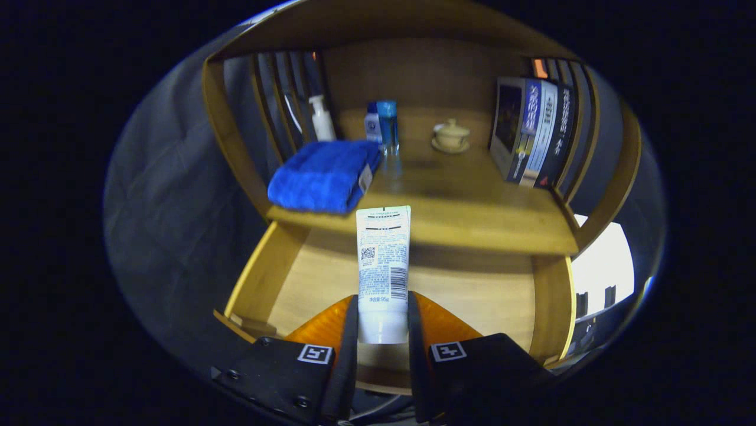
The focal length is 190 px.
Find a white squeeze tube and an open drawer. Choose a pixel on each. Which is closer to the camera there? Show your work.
White squeeze tube: at (383, 272), depth ≈ 13.2 cm
Open drawer: at (307, 278), depth ≈ 32.0 cm
Depths: 13.2 < 32.0
Closer to the camera: white squeeze tube
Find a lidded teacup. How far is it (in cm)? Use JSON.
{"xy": [450, 136], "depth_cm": 36.0}
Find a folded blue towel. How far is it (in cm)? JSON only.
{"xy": [322, 174], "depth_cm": 28.4}
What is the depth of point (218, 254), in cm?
58.0
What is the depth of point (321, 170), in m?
0.30
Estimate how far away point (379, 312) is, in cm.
11.5
